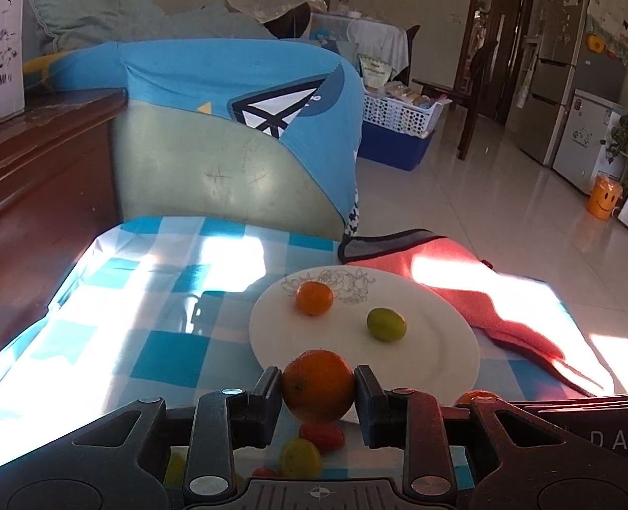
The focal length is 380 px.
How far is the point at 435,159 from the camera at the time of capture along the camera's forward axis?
2121 millimetres

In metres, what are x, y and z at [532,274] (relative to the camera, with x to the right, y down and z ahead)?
(0.767, 0.056, 1.180)

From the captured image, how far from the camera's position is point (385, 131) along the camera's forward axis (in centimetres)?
178.3

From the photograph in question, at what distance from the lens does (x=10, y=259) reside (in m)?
0.258

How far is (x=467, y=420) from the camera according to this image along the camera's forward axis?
0.087 m

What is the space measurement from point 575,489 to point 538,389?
31.3cm

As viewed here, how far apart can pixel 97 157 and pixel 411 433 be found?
0.452 meters

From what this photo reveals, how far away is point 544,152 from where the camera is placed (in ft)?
8.714

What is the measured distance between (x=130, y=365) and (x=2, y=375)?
12.8cm

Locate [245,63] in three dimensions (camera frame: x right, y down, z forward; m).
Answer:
(-0.078, -0.220, 0.392)

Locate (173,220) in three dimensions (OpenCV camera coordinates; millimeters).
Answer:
(-182, -47, 470)

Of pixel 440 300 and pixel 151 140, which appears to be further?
pixel 151 140

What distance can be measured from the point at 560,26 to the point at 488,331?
341.0 centimetres

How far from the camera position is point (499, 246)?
130.7cm

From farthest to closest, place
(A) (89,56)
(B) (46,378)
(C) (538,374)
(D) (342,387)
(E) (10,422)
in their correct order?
(A) (89,56), (C) (538,374), (B) (46,378), (E) (10,422), (D) (342,387)

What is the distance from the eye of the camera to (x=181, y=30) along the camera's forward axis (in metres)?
0.931

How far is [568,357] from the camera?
317mm

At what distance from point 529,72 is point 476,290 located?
3.642 meters

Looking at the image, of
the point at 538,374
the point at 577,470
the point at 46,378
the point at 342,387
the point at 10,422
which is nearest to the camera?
the point at 577,470

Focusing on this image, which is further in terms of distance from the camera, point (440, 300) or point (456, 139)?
point (456, 139)

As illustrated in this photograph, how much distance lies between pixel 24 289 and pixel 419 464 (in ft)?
1.206

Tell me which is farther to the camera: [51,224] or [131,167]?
[131,167]

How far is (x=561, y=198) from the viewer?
2061 mm
